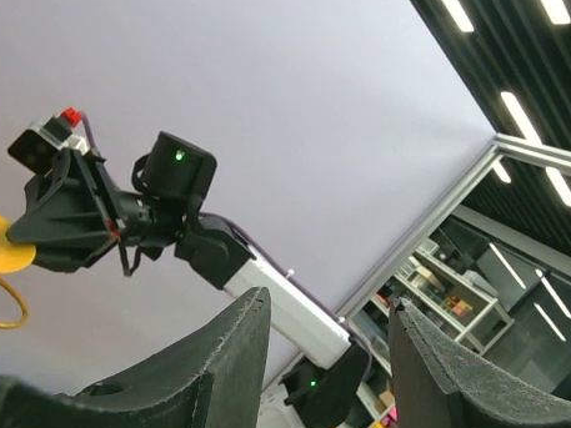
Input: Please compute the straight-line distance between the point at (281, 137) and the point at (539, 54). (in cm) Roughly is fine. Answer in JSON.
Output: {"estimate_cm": 241}
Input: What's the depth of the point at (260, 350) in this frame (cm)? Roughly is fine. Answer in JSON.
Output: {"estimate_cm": 13}
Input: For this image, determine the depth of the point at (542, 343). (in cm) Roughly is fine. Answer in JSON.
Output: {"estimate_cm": 412}
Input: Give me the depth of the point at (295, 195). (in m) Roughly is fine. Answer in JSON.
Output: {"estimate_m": 0.90}
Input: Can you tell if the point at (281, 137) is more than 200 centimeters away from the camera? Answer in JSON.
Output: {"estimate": false}
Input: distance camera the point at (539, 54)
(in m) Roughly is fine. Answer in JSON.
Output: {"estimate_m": 2.65}
